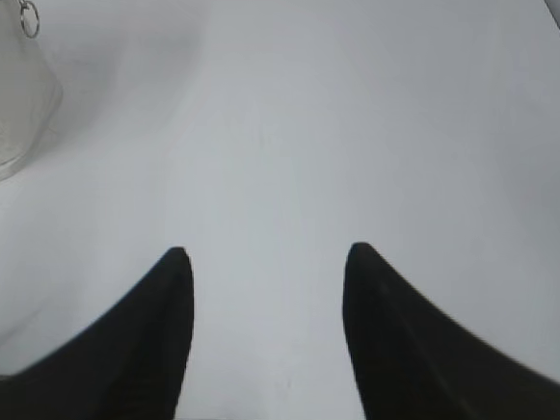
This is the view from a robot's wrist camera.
Measured from the camera, the farther of the bag at pixel (3, 98) and the surface at (101, 65) is the surface at (101, 65).
Straight-line distance, the surface at (101, 65) to the bag at pixel (3, 98): 0.158 metres.
In camera coordinates, the surface at (496, 140) has a depth of 0.438 metres.
With the surface at (87, 385) set to zero depth, the surface at (435, 226) sits at 0.324 metres.
The estimated depth of the surface at (136, 89) from the camera is 0.489 metres.
